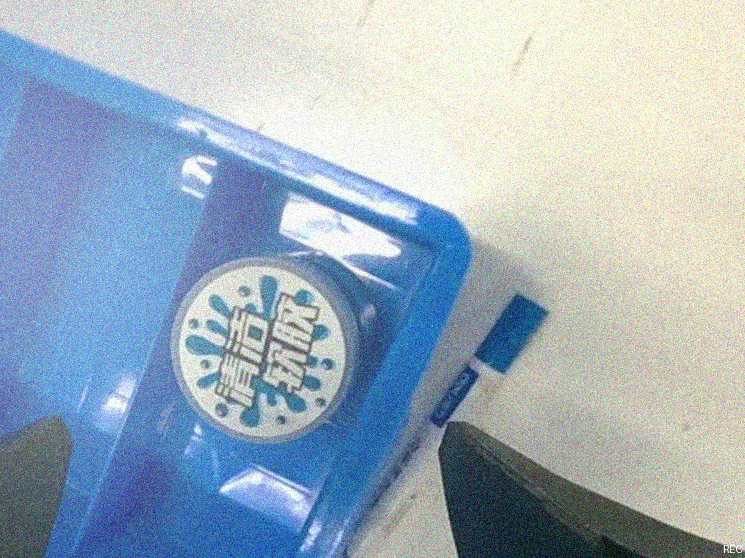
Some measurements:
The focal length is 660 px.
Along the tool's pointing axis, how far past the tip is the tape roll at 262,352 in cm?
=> That'd be 6.0 centimetres.
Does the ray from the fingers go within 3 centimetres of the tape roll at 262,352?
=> Nope.
